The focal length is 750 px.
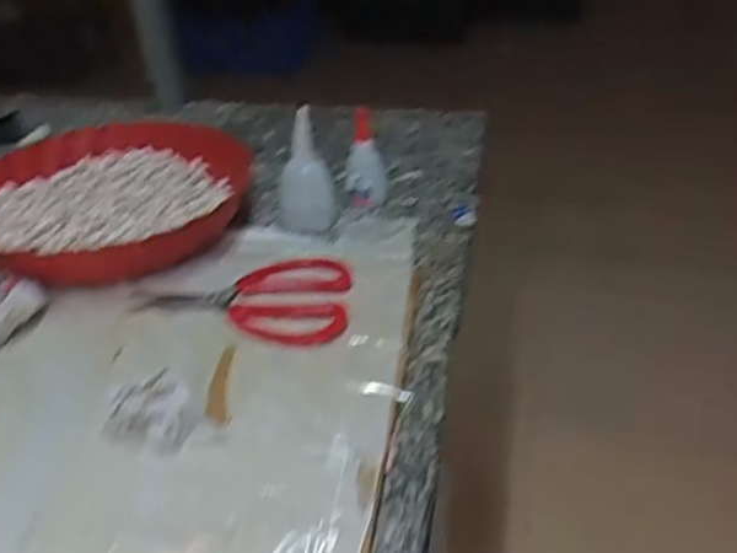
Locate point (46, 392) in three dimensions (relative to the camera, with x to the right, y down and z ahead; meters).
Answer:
(-0.210, 0.076, 0.488)

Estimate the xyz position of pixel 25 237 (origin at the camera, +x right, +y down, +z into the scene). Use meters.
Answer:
(-0.289, -0.033, 0.629)

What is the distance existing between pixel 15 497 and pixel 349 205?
38.3cm

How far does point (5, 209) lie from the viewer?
66.1cm

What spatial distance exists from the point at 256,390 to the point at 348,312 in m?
0.100

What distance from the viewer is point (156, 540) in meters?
0.400

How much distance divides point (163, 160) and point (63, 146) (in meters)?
0.108

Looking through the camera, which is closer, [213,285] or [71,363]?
[71,363]

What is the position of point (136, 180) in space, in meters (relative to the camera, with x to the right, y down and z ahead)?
(-0.226, -0.094, 0.730)

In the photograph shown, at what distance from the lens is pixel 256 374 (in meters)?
0.499

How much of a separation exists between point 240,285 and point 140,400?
0.480 ft

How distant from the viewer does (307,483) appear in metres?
0.426

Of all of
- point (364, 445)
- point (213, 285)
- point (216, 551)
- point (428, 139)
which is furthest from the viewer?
point (428, 139)

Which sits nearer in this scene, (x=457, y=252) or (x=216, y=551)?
(x=216, y=551)

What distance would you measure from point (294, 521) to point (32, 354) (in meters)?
0.251

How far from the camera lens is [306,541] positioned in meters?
0.396

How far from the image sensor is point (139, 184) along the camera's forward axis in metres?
0.721

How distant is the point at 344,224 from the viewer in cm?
67.3

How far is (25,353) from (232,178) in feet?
0.873

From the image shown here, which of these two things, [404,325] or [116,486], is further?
[404,325]

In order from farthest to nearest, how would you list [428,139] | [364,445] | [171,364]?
[428,139] > [171,364] > [364,445]

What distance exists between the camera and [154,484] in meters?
0.427

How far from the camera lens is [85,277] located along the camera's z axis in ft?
1.920
